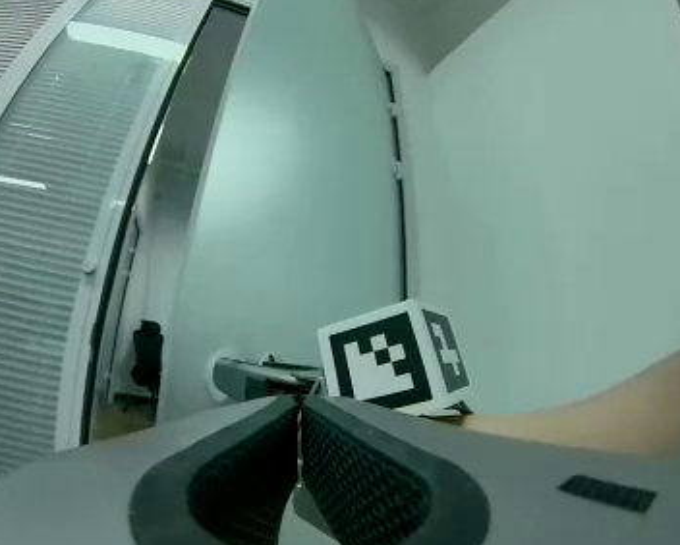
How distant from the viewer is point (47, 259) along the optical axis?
432 millimetres

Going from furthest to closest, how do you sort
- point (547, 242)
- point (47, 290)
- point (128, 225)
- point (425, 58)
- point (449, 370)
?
point (425, 58) → point (547, 242) → point (128, 225) → point (47, 290) → point (449, 370)

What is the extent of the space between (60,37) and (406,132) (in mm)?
1283

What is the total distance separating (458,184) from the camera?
114.9 cm

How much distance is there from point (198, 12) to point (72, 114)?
0.609 m

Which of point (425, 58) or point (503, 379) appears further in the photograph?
point (425, 58)

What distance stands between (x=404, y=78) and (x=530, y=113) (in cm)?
62.8

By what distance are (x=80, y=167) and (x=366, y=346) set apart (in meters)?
0.751

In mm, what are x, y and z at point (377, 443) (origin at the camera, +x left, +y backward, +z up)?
(-11, -72, -45)

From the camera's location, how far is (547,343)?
2.572 feet

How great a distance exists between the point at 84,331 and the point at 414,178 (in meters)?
1.121

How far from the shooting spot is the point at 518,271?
900 millimetres

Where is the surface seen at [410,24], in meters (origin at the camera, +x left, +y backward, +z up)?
(-0.508, -1.526, 1.588)

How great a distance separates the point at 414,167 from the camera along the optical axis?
1095 mm

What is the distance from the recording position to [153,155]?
0.608 meters

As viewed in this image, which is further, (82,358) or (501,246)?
(501,246)

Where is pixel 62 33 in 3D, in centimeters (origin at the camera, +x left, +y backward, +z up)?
(80.8, -47.2, 72.2)

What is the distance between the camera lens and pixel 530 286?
0.858 metres

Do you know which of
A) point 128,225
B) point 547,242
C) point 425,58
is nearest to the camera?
point 128,225

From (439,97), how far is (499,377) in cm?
127.2

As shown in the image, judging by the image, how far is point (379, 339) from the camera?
0.556 feet

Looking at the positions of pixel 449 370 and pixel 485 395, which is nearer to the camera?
pixel 449 370

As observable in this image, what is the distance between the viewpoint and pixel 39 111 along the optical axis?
0.440 meters
